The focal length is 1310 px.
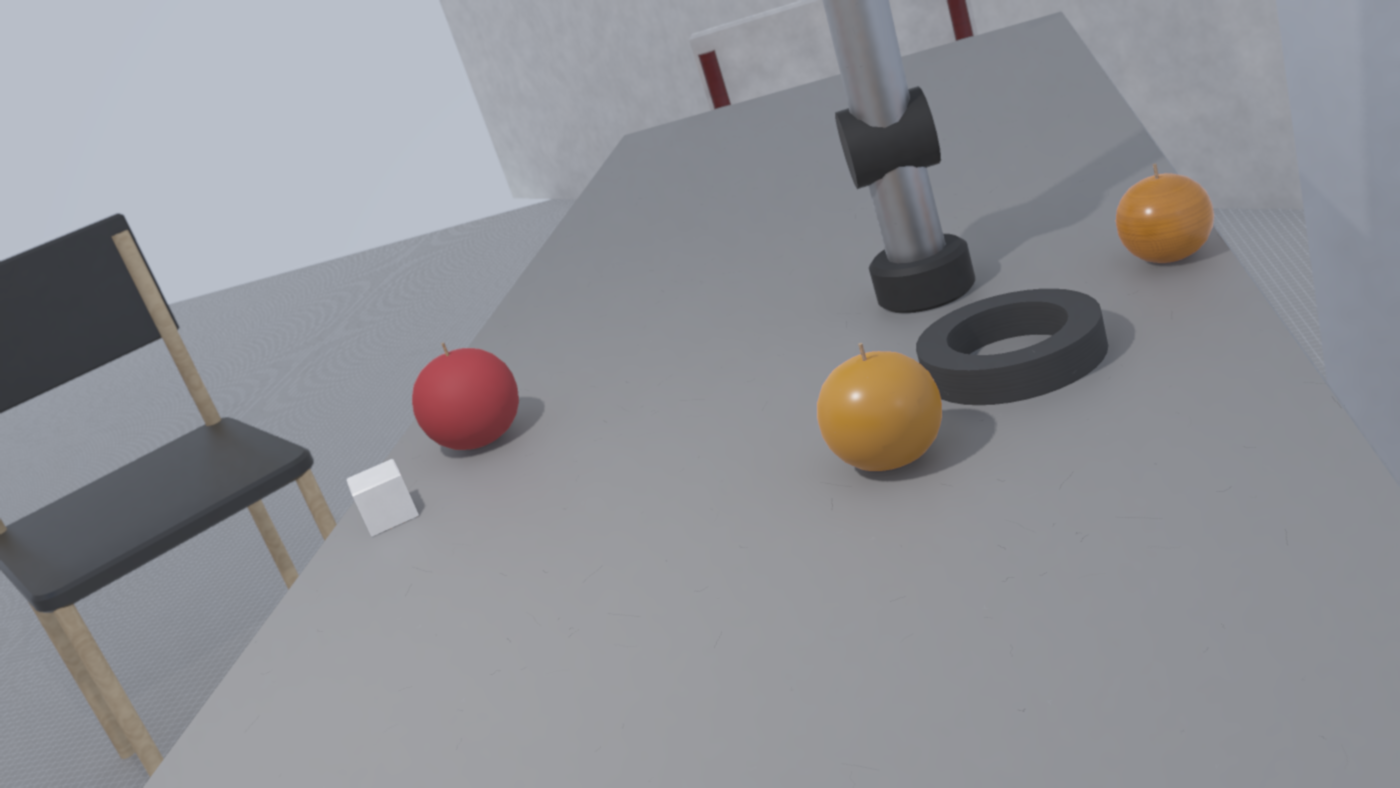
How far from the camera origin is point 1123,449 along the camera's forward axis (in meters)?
0.693

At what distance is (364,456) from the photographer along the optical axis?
3277 millimetres

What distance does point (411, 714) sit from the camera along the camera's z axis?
2.200 ft

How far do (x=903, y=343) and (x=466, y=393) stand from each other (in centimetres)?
31.1

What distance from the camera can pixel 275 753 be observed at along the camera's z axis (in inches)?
26.63

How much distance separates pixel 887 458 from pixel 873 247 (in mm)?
426

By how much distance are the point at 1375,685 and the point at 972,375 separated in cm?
33.1

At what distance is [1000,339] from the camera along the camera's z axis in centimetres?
86.4

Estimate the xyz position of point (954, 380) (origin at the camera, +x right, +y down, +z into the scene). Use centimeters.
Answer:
(15.4, -0.8, 79.3)

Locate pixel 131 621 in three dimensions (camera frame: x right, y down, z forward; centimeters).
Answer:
(-121.4, 48.6, 279.8)

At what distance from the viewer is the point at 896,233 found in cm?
94.4

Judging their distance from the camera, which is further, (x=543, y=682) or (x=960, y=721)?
(x=543, y=682)

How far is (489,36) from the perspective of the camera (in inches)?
200.26

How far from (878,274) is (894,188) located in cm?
6.5

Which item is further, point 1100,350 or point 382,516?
point 382,516

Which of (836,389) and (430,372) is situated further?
(430,372)

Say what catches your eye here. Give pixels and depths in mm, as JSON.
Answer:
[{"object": "cube", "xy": [382, 497], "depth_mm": 881}]

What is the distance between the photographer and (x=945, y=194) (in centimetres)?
118.9
